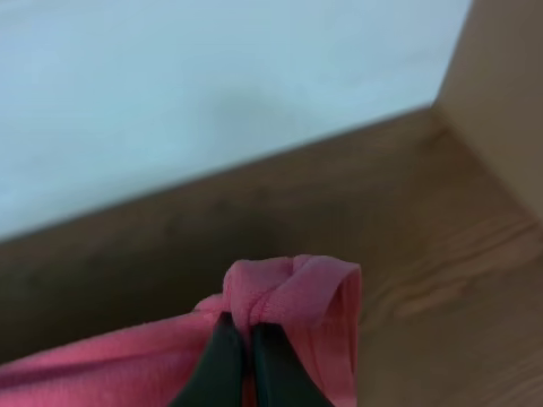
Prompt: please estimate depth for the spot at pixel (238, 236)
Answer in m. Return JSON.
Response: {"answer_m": 0.596}

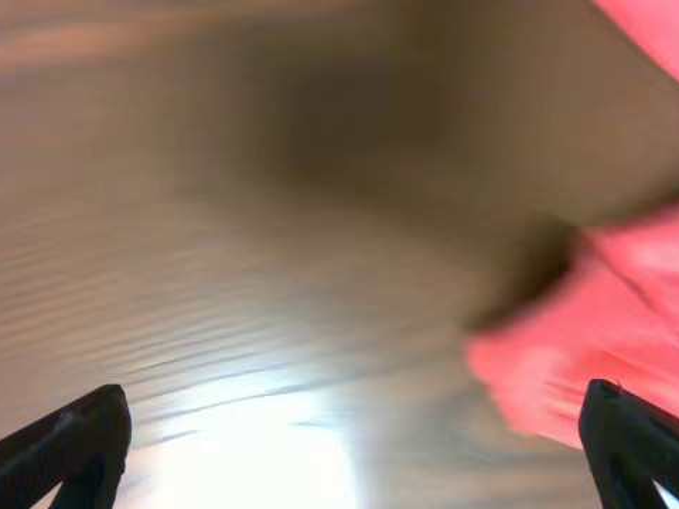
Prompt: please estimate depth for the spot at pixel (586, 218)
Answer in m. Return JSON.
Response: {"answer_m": 0.201}

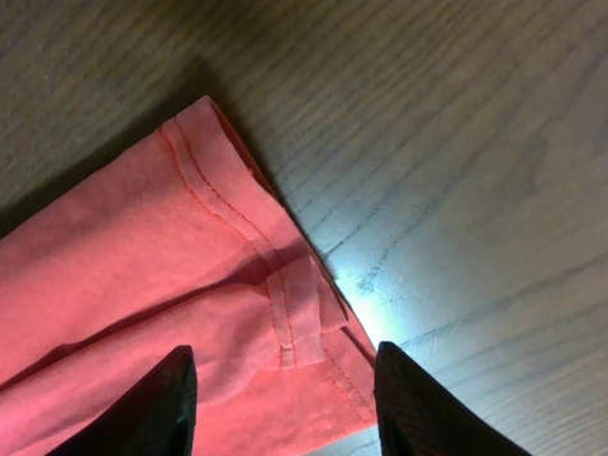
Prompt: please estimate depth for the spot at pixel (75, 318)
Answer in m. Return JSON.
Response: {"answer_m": 0.166}

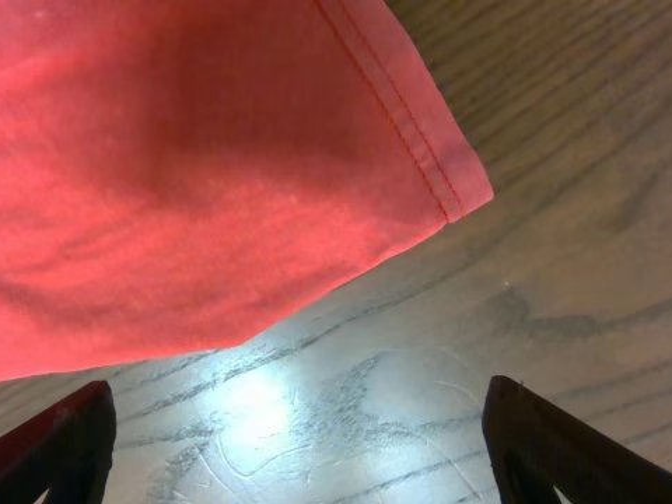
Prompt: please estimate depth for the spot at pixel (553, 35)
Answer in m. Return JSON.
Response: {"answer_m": 0.159}

